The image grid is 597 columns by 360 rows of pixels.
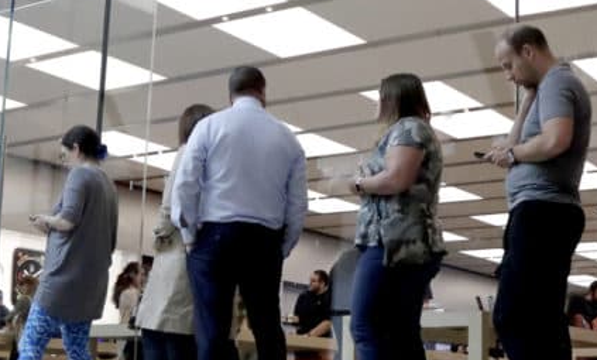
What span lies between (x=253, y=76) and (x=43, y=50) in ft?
7.18

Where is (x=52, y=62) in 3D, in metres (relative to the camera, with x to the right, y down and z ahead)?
(-1.29, -0.61, 6.11)

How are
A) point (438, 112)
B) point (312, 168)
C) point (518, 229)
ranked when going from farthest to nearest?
point (312, 168) → point (438, 112) → point (518, 229)

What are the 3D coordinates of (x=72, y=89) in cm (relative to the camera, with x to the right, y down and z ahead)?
(-114, -46, 590)

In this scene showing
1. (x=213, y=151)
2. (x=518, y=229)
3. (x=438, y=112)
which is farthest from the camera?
(x=438, y=112)

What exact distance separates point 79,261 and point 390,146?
65.1 inches

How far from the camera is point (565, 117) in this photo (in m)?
3.49

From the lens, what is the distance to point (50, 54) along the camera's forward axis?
616cm

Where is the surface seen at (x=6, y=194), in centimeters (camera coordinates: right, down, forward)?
(-152, 7, 607)

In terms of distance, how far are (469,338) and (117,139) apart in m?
2.18

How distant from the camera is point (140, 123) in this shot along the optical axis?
251 inches

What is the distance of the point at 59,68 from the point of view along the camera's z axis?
19.9 ft

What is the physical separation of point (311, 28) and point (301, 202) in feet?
14.7

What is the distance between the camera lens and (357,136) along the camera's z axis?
7236mm

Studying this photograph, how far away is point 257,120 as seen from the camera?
4.18 metres

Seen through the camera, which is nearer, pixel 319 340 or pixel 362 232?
pixel 362 232

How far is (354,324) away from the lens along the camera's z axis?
3.83 metres

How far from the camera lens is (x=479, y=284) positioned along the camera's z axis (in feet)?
22.1

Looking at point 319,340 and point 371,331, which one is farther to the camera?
point 319,340

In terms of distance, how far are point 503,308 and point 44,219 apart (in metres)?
2.24

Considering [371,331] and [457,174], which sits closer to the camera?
[371,331]

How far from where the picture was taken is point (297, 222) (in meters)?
4.22

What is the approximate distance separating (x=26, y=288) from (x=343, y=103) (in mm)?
2420
